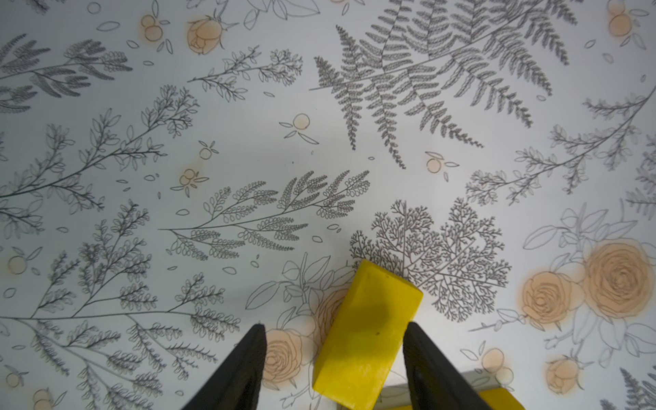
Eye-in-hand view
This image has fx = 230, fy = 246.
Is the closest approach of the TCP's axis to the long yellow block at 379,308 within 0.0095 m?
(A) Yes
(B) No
(B)

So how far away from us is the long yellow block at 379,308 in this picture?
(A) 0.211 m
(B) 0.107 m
(B)

